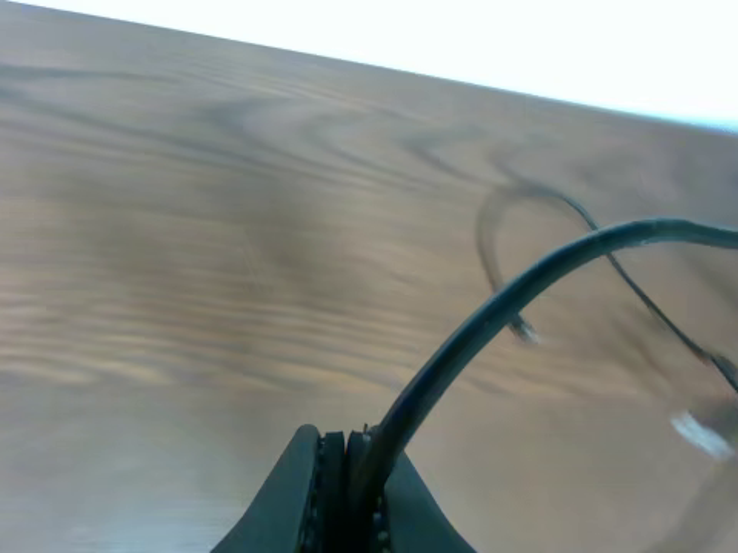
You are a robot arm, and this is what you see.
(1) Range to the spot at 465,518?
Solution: 0.39 m
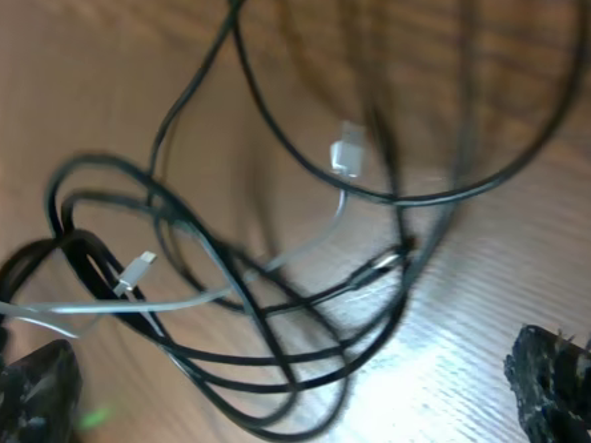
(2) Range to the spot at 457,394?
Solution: 0.21 m
